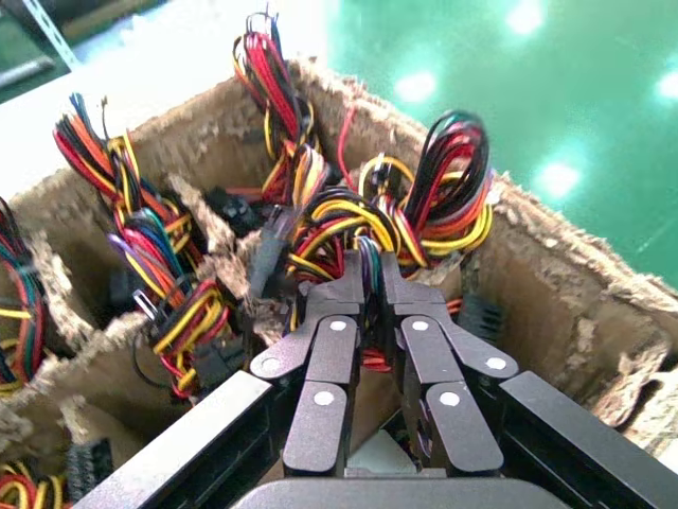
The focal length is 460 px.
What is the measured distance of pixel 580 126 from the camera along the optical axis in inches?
61.83

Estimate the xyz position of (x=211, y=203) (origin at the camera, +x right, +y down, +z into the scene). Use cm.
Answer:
(-7.6, -3.1, 27.6)

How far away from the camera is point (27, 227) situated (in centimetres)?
23.5

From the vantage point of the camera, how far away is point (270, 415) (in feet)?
0.308

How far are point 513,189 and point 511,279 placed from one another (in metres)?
0.039

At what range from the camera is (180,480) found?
0.074 m

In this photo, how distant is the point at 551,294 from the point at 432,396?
0.399ft

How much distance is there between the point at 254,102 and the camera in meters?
0.273

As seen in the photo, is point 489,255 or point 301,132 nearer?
point 489,255

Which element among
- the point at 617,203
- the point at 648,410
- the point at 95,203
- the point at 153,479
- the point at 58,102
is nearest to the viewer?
the point at 153,479

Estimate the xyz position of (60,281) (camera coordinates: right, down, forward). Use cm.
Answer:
(-13.1, 1.3, 21.6)

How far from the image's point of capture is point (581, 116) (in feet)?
5.238

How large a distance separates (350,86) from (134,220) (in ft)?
0.453

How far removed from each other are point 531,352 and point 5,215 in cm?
26.4

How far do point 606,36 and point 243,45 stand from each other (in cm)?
208.2

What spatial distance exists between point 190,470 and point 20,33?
112.50 inches

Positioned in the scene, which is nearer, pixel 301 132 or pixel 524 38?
pixel 301 132

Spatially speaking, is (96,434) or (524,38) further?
(524,38)

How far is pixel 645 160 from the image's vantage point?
144.1 centimetres

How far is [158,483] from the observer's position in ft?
0.232

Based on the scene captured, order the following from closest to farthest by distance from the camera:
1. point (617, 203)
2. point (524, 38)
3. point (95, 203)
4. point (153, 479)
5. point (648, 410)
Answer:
1. point (153, 479)
2. point (648, 410)
3. point (95, 203)
4. point (617, 203)
5. point (524, 38)

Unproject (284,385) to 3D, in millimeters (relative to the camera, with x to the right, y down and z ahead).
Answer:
(-12, 28, 98)

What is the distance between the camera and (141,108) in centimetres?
72.5
